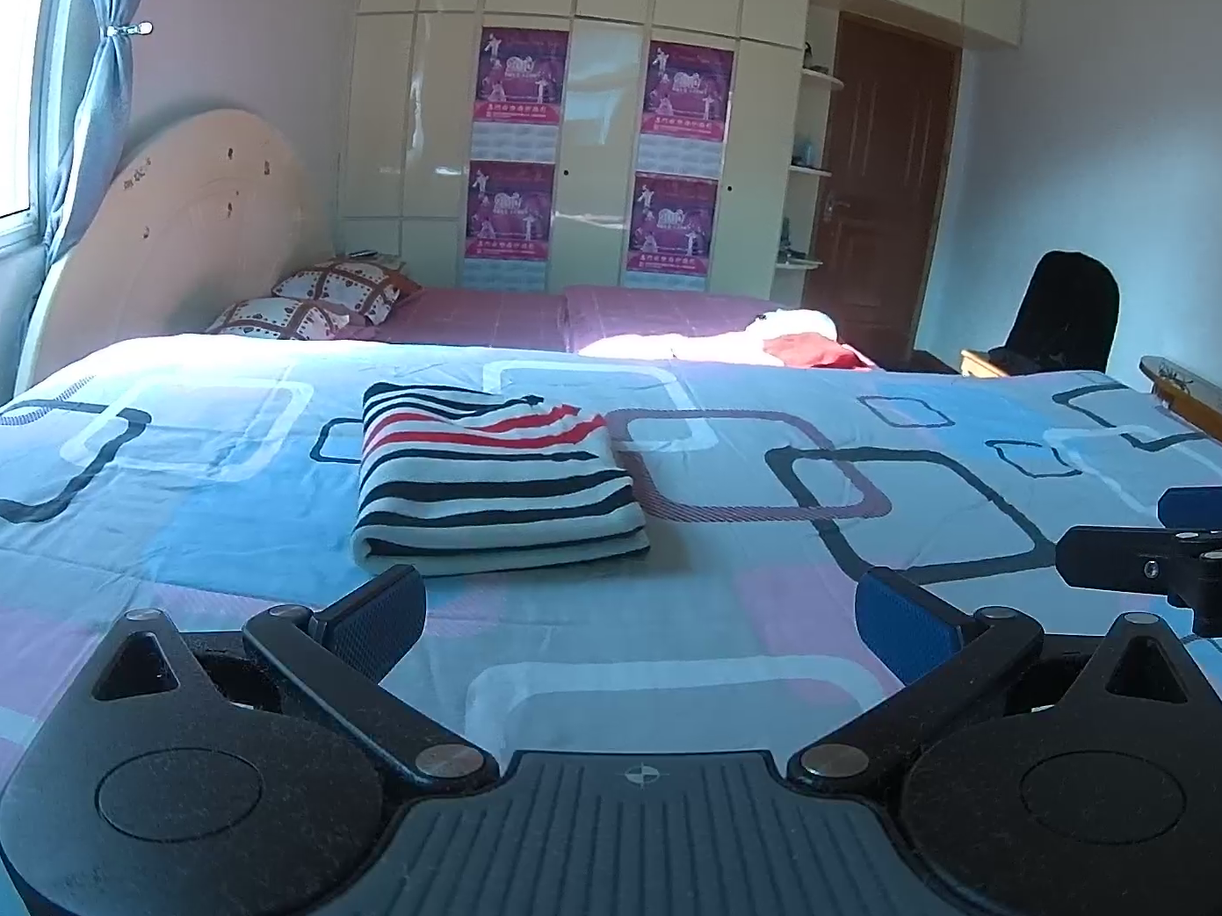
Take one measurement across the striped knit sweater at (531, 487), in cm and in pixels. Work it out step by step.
Physical span ≈ 23.0 cm
Edges: (361, 475), (633, 495)
Span in pixels = √((633 − 361)² + (495 − 475)²) = 273 px
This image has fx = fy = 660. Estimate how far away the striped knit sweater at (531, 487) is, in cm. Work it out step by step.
Depth = focal length × physical span ÷ span in pixels = 660 × 23.0 ÷ 273 = 55.6 cm
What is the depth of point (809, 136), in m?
3.366
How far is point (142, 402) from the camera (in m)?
0.672
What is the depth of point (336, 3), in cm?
219.0
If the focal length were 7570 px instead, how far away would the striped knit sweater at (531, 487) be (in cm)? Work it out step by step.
Depth = focal length × physical span ÷ span in pixels = 7570 × 23.0 ÷ 273 = 637.8 cm
